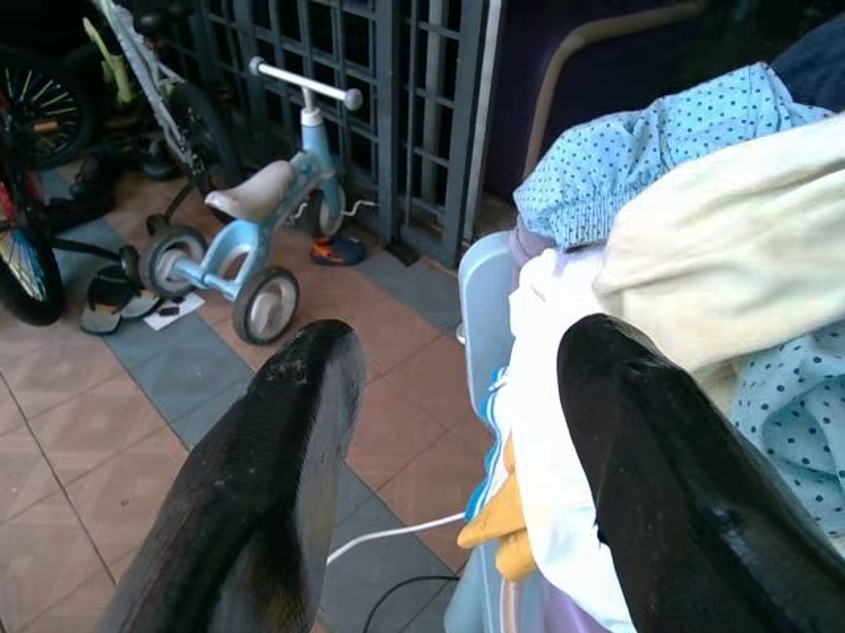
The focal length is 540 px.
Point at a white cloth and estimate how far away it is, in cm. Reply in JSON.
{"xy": [552, 297], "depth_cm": 27.2}
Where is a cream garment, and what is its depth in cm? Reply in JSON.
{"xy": [726, 253], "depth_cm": 18.5}
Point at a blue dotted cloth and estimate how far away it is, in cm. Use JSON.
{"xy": [602, 161], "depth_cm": 29.0}
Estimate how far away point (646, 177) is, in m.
0.273
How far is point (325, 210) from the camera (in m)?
1.336
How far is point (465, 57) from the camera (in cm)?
106.3
